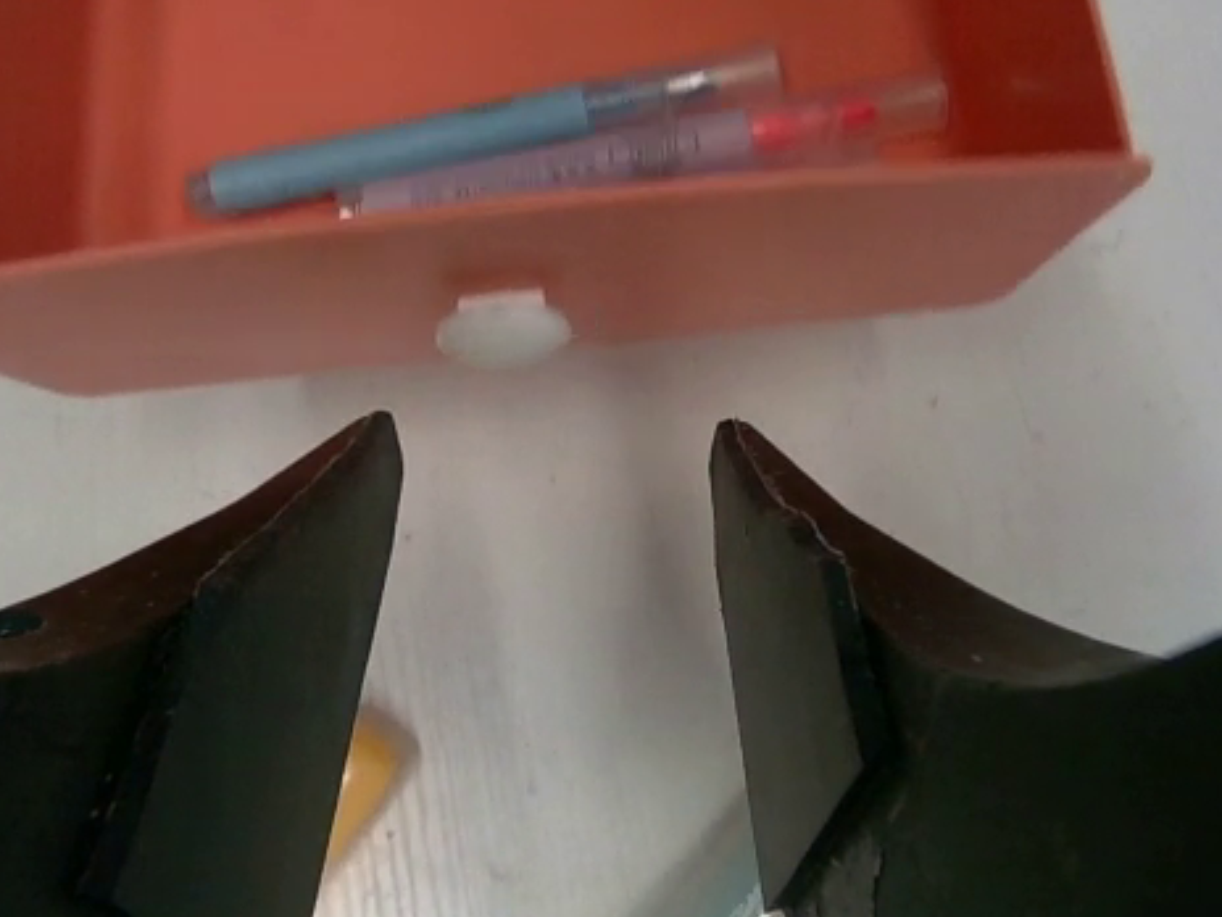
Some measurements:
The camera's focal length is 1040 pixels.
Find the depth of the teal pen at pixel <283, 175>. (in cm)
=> Its depth is about 19.5 cm.
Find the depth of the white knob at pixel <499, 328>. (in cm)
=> Its depth is about 16.1 cm.
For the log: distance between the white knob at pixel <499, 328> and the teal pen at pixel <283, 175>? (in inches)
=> Just about 2.5 in.
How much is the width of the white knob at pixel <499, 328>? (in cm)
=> Roughly 2.1 cm.
